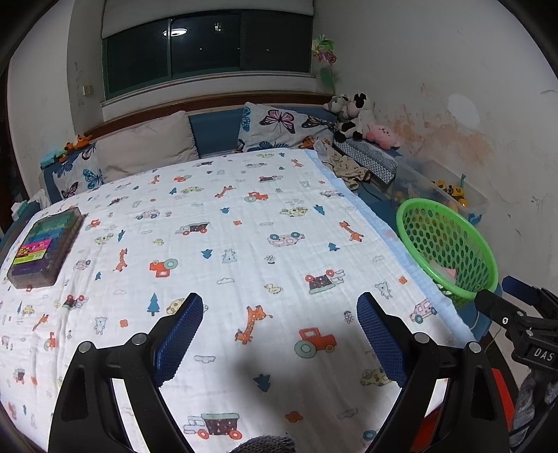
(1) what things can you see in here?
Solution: a bed, pillows, stuffed toys, a green basket, a clear bin and a window
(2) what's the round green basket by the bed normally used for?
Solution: it's normally used for holding things like laundry or toys.
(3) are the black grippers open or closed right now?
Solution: they're open
(4) Work out how far the spot at pixel (154, 175) is from the printed blanket at (244, 244). (Unit: centimeters) Format: JSON
Solution: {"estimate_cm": 39}
(5) How far is the spot at pixel (310, 59) beyond the spot at pixel (248, 138) as seen from the camera in centimeters? Format: JSON
Solution: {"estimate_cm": 48}
(6) The printed blanket at (244, 244) and the spot at pixel (365, 346): which is further from the camera? Format: JSON
Solution: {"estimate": "printed blanket at (244, 244)"}
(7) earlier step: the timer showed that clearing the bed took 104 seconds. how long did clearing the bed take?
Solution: clearing the bed took 104 seconds.
(8) For this image, determine the depth of the spot at pixel (401, 184). (Unit: centimeters) Format: JSON
Solution: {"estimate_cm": 84}
